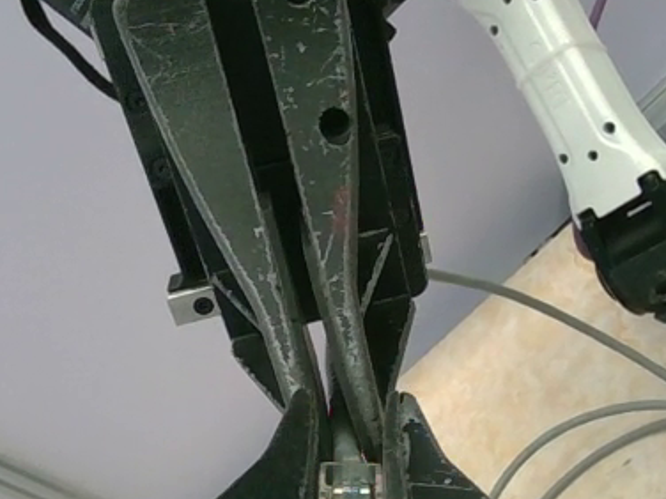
Find the distance between the spot at pixel (39,92) and the camera.
=> Looking through the camera, the spot at pixel (39,92) is about 746 mm away.
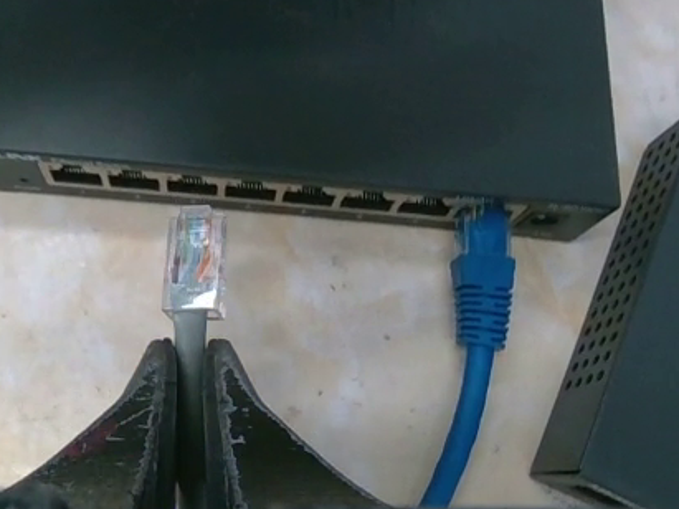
Find the distance between the spot at pixel (38,435) and the camera.
=> Looking through the camera, the spot at pixel (38,435) is about 162 mm away.
